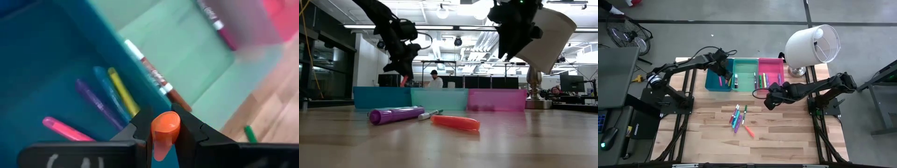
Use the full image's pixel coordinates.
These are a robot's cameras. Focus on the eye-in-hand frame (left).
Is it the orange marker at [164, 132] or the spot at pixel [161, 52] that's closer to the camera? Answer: orange marker at [164, 132]
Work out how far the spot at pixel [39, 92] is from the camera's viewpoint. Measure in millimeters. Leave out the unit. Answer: 170
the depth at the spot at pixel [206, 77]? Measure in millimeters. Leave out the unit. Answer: 246
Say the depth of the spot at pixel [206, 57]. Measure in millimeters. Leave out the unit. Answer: 246
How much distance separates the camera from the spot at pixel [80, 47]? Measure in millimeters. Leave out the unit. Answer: 185
